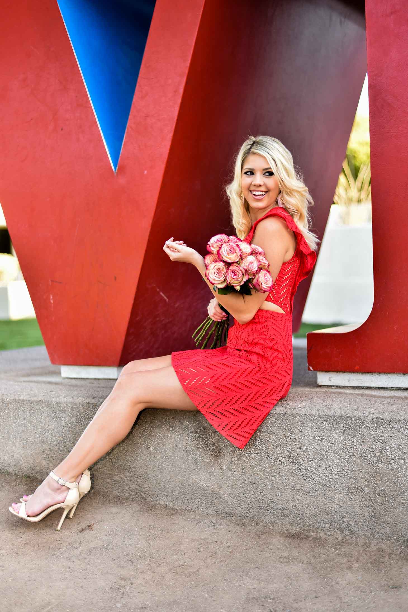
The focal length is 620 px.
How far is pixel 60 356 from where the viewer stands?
13.5ft

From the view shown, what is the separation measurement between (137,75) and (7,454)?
2735mm

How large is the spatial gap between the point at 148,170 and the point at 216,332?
102 centimetres

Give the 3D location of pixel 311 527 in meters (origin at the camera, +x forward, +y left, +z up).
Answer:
(2.81, -0.48, -1.00)

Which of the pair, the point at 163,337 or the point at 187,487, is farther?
the point at 163,337

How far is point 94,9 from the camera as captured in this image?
13.4 feet

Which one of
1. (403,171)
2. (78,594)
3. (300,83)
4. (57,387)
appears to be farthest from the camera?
(300,83)

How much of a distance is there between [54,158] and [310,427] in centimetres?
233

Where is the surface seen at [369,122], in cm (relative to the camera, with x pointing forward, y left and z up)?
(312, -83, 92)

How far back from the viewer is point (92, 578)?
2.52 meters

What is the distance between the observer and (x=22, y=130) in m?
3.97

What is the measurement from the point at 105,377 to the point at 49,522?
119cm

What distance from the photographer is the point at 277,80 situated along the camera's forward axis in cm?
420

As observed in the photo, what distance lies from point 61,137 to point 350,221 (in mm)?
9454

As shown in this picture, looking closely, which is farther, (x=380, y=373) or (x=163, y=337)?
(x=163, y=337)

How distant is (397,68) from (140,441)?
2.26m

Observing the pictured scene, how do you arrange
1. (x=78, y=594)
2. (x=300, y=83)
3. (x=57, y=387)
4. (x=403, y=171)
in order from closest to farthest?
(x=78, y=594), (x=403, y=171), (x=57, y=387), (x=300, y=83)

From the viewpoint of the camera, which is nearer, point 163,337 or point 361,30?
point 163,337

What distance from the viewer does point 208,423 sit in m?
3.02

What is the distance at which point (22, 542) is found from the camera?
2824mm

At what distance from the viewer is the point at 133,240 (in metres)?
3.68

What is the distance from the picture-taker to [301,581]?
7.97 feet

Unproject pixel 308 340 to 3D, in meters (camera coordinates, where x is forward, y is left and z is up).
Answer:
(3.30, -0.56, -0.19)
